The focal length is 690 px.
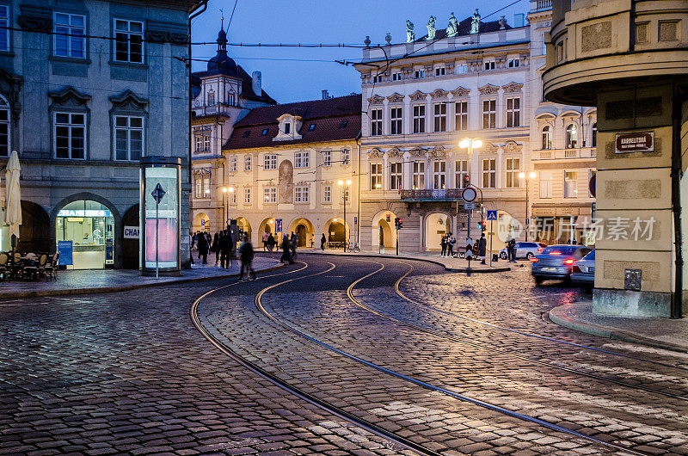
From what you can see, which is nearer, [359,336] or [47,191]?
[359,336]

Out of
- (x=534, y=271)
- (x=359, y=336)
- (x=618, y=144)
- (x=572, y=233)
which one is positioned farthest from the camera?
(x=572, y=233)

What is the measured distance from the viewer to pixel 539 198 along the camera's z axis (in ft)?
172

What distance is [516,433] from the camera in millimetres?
6035

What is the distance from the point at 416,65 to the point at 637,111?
45321 mm

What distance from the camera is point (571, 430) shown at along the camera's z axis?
242 inches

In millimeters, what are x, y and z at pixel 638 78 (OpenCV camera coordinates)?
(5299, -2684, 12484)

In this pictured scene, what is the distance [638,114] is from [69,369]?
1096 centimetres

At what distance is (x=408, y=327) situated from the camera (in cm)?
1264

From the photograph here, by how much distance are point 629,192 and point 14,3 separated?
79.0 feet

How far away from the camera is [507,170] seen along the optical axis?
5397 centimetres

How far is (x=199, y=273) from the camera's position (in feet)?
88.5

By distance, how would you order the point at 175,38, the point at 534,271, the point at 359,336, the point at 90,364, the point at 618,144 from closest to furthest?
1. the point at 90,364
2. the point at 359,336
3. the point at 618,144
4. the point at 534,271
5. the point at 175,38

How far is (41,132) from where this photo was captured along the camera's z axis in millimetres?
27391

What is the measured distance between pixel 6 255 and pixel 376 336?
15309mm

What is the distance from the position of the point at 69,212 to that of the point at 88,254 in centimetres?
185

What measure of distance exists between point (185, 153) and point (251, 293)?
42.1 feet

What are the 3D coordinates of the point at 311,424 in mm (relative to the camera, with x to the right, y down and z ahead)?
(-290, 1767, 6238)

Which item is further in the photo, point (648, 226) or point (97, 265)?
point (97, 265)

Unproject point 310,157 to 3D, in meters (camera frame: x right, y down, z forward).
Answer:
(-3.13, -6.46, 63.94)

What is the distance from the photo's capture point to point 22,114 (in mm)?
27141

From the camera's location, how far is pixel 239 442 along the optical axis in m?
5.63

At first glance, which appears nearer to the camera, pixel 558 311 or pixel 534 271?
pixel 558 311
